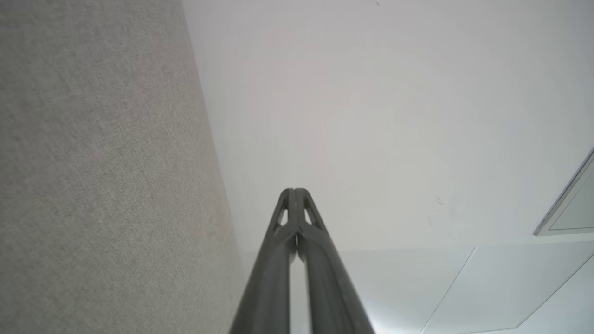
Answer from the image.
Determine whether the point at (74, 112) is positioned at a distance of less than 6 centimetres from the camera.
No.

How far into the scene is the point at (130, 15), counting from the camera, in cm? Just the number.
20.2

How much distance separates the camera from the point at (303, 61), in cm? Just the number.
51.2

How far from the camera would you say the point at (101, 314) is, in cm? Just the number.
16.5

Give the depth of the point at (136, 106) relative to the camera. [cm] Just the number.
20.8

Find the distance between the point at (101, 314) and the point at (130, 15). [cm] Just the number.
25.4

